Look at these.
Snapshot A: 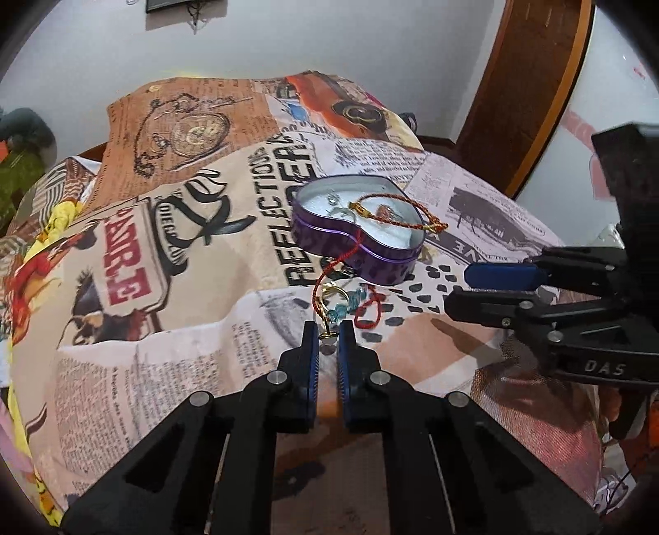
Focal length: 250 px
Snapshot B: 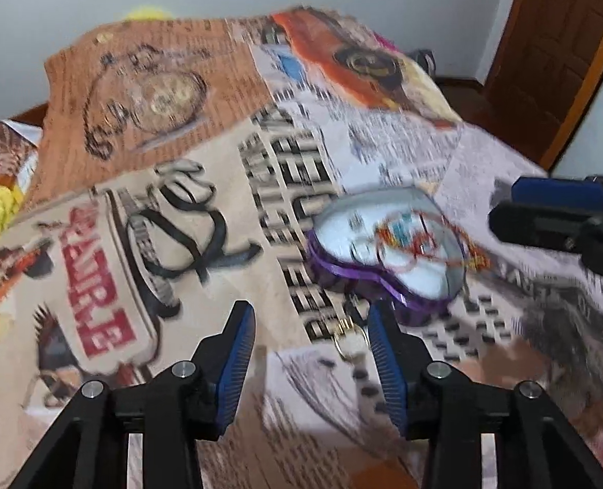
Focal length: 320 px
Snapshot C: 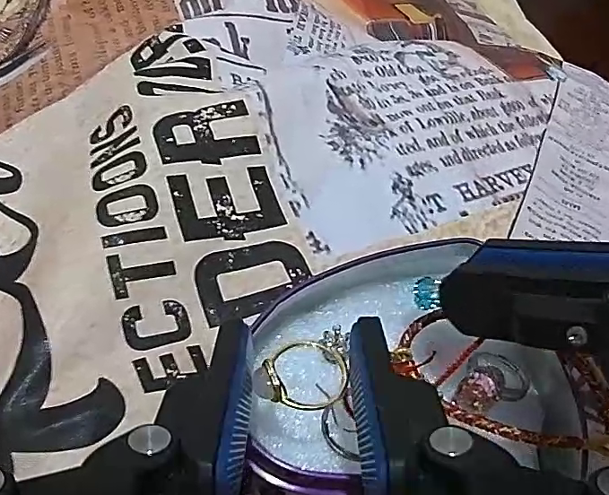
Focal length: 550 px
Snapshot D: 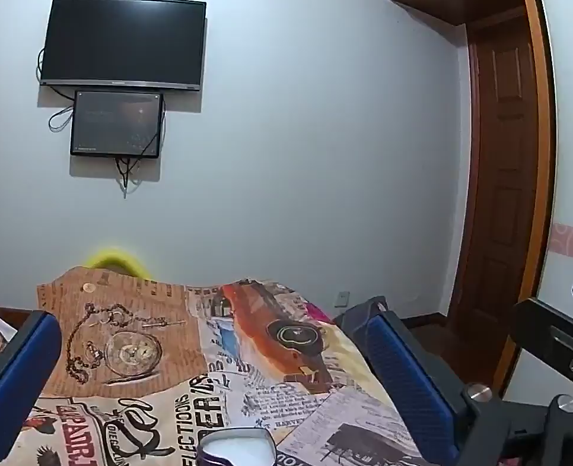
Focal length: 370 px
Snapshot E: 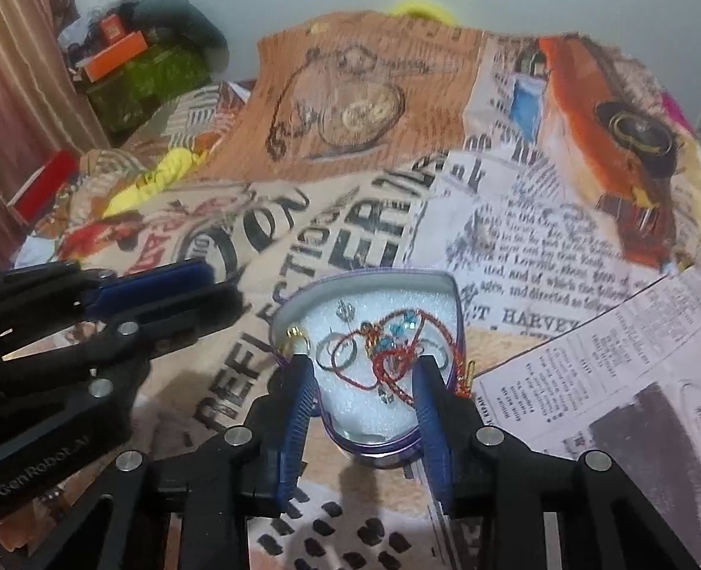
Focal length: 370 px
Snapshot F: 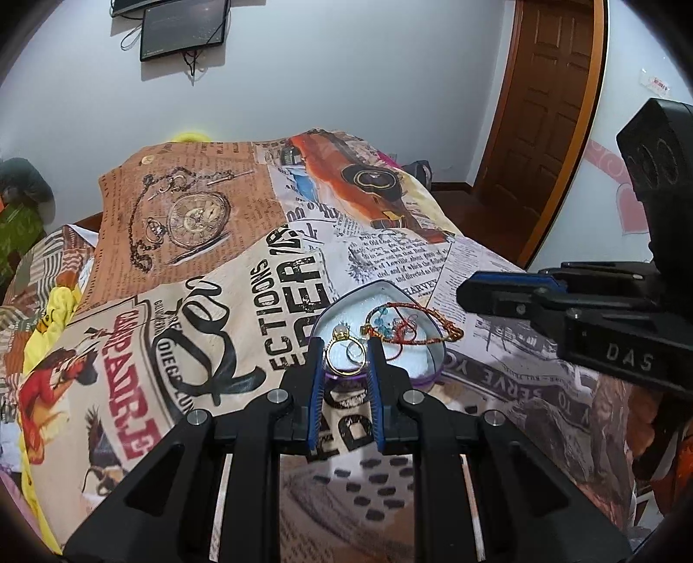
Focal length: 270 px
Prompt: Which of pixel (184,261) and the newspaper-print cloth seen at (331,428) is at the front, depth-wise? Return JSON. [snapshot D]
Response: {"result": "newspaper-print cloth seen at (331,428)"}

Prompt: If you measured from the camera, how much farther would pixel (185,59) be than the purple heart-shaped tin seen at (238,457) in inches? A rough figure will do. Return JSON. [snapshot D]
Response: {"result_in": 41}

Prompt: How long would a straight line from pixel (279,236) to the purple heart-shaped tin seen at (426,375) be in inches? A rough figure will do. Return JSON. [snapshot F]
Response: {"result_in": 11}

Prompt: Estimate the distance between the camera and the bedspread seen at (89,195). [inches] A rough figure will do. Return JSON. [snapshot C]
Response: {"result_in": 8}

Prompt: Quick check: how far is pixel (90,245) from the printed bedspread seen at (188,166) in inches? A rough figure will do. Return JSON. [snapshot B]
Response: {"result_in": 5}

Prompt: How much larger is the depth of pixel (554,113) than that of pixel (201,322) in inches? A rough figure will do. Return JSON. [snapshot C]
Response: {"result_in": 4}

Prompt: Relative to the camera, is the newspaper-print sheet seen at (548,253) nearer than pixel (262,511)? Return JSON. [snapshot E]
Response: {"result": false}

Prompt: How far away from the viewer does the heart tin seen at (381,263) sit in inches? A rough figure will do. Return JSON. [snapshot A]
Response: {"result_in": 6}

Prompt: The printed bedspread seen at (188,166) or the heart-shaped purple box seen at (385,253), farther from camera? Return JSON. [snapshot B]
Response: {"result": "printed bedspread"}

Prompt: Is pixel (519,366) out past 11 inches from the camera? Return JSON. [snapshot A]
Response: {"result": false}

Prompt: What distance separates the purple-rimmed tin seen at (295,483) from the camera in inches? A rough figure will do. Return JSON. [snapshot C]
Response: {"result_in": 5}

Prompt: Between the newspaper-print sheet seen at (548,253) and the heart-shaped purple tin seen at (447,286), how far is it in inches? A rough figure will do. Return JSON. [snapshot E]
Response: {"result_in": 3}

